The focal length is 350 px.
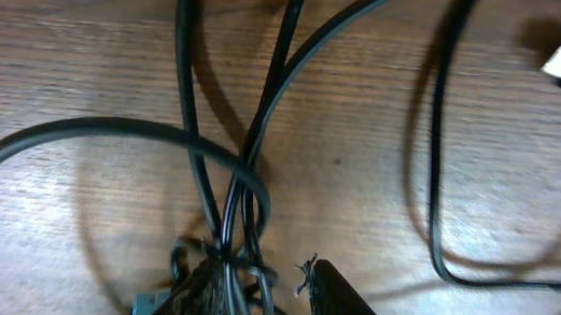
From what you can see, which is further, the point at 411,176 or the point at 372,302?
the point at 372,302

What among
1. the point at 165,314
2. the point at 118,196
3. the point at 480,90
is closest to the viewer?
the point at 165,314

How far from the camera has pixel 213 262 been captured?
88 millimetres

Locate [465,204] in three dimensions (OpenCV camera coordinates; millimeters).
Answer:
(64, 16, 122)

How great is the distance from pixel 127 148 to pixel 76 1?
0.047 metres

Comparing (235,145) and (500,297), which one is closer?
(235,145)

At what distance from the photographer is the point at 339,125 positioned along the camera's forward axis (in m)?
0.112

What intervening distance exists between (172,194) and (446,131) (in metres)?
0.095

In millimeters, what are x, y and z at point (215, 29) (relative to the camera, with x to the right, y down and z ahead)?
(-19, -38, 102)

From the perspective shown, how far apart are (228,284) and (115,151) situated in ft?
0.199

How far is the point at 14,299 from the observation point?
0.156 meters

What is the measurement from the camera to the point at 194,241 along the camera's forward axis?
5.27 inches

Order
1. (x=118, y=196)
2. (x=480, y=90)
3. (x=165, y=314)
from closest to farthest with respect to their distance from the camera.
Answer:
(x=165, y=314)
(x=480, y=90)
(x=118, y=196)

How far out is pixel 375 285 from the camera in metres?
0.140

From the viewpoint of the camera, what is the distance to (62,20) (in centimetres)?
10.3

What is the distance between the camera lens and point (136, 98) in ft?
0.368

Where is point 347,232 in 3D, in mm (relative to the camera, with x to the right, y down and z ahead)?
(25, 28, 130)

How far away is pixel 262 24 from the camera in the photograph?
0.101 meters

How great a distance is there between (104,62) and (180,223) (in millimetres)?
62

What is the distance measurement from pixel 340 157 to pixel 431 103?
0.107 ft

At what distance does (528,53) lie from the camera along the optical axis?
10.0 cm

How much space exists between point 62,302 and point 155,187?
8.2cm

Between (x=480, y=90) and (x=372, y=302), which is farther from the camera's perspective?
(x=372, y=302)
